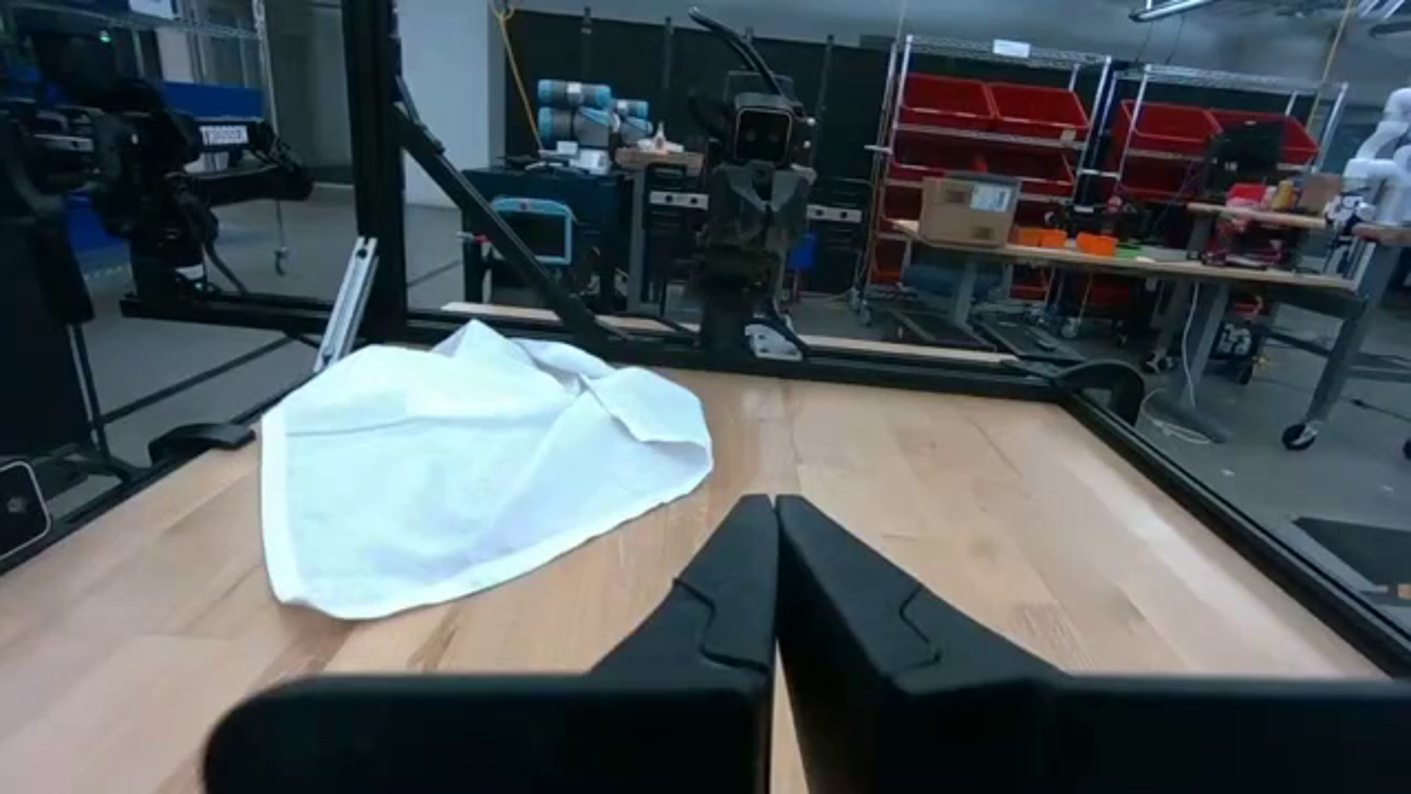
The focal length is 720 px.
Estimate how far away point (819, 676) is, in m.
0.078
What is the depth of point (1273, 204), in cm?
314.6
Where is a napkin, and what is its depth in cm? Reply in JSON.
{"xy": [461, 451], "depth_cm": 46.8}
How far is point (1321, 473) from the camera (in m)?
2.657
